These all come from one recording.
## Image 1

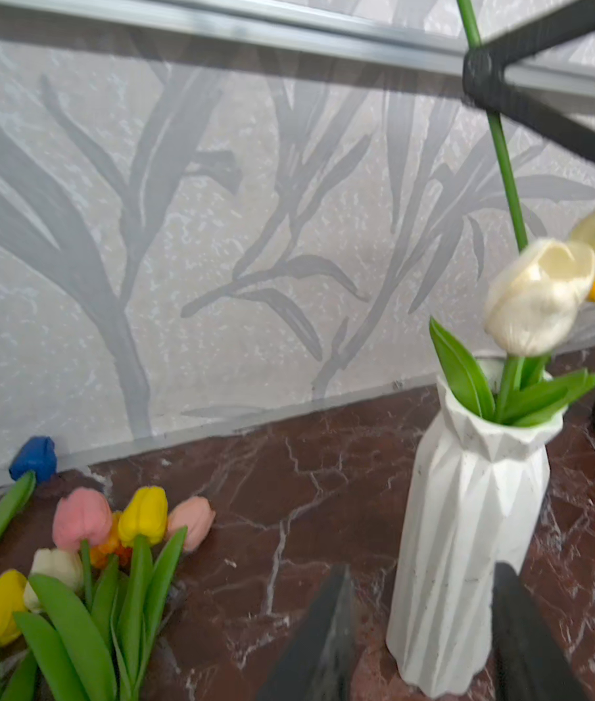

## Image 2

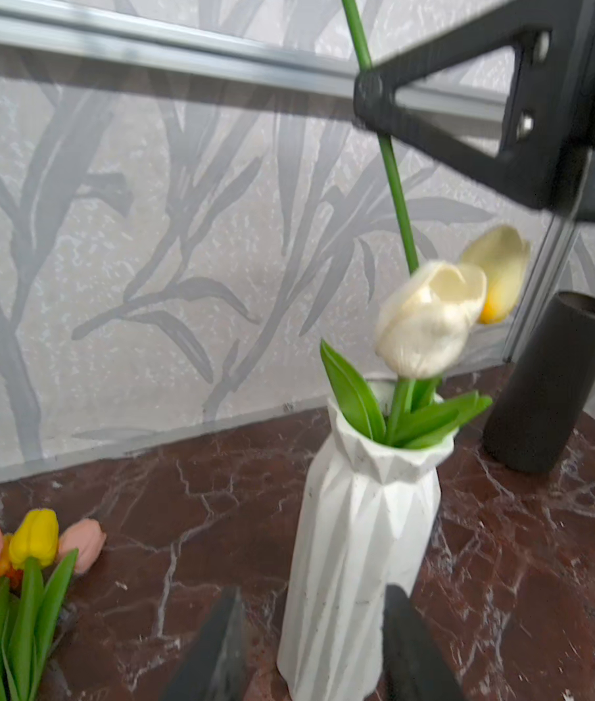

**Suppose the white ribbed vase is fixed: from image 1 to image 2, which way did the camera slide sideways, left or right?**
right

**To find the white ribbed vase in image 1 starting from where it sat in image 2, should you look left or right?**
right

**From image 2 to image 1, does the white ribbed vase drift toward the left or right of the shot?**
right

